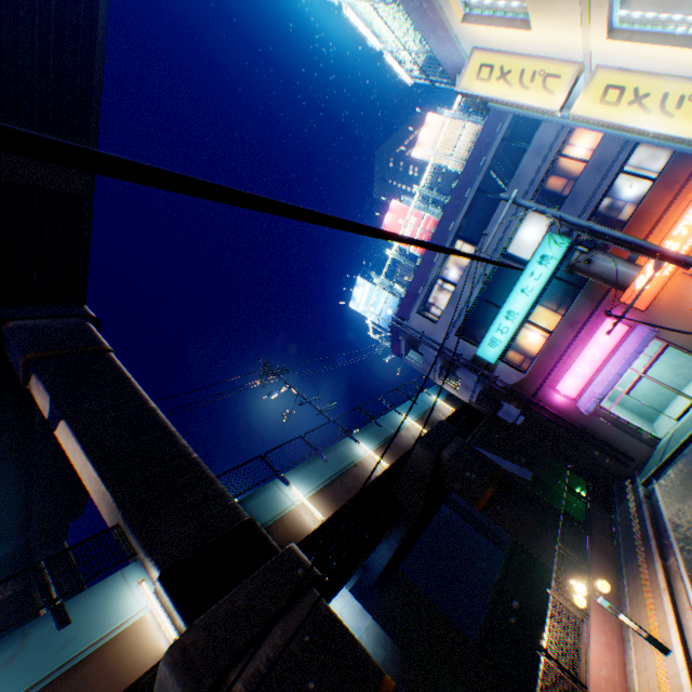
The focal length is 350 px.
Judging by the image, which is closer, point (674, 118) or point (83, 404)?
point (674, 118)

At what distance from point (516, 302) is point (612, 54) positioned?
14.4 m

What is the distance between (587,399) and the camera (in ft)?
60.4

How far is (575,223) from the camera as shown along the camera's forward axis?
33.0 ft

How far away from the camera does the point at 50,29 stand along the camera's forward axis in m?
12.9

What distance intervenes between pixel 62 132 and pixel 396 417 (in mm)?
21319

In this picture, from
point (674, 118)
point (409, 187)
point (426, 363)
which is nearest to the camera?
point (674, 118)

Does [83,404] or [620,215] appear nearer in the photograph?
[83,404]

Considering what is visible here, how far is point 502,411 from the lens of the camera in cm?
2225

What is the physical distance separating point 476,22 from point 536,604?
116 feet

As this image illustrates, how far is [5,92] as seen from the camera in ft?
41.7

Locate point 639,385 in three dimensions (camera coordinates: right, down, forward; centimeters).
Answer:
(1678, 226, 1978)

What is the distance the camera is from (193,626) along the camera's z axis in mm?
8352

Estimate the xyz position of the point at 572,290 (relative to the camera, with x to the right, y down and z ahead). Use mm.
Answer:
(12316, -3028, 18812)

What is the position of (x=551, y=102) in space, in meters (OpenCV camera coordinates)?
(4.47, -5.30, 7.52)

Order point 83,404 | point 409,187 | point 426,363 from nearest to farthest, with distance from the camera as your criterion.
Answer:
point 83,404 → point 426,363 → point 409,187

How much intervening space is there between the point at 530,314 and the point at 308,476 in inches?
603

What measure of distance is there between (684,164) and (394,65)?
14.0 m

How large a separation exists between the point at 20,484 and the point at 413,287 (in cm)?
2558

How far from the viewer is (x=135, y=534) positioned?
9.91 m

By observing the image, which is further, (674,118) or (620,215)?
(620,215)

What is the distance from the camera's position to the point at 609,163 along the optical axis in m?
16.8

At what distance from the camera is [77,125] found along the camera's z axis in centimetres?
1474
